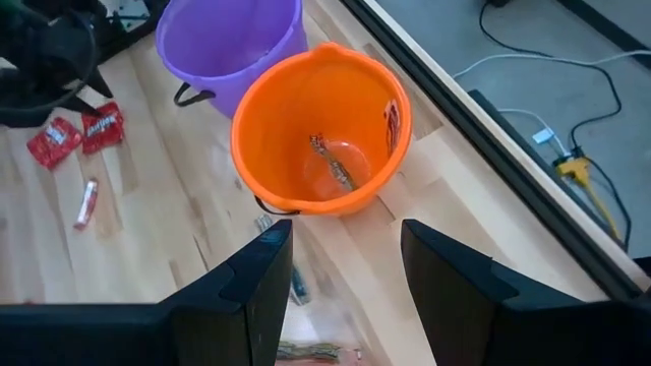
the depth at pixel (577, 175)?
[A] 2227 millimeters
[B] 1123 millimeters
B
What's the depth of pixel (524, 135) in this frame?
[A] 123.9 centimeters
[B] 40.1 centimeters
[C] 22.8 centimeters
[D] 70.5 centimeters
A
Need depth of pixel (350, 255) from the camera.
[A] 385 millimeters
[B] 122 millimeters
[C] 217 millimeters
A
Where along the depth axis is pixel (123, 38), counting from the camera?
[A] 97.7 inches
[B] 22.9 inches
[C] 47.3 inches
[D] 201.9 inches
B
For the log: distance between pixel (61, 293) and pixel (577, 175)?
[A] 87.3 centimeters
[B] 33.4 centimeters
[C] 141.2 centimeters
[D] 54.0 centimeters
C
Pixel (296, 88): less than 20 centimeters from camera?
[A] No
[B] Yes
A
